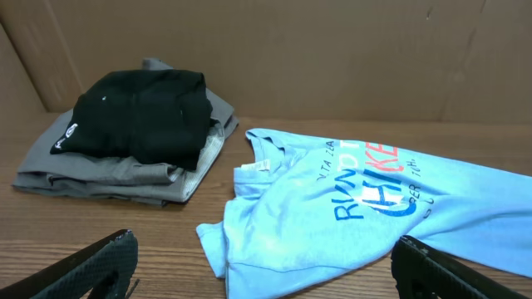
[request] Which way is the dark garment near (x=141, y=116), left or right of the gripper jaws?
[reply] The answer is left.
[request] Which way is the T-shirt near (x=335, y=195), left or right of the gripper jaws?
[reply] The answer is right.
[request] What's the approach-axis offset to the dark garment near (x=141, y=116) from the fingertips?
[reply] 28.7 cm ahead.
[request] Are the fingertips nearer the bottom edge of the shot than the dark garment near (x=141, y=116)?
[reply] Yes.
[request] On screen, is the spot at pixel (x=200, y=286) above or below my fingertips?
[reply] In the photo, the spot at pixel (x=200, y=286) is below the fingertips.
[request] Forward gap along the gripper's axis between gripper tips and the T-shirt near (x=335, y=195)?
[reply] 22.2 cm or so.
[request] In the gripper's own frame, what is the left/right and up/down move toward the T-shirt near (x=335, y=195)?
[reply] In gripper coordinates, pointing the fingers straight at the T-shirt near (x=335, y=195) calls for a shift of 9.0 cm to the right and 13.8 cm down.
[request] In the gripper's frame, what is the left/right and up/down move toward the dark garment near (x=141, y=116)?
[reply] It's 17.5 cm to the left and 5.1 cm down in the gripper's frame.
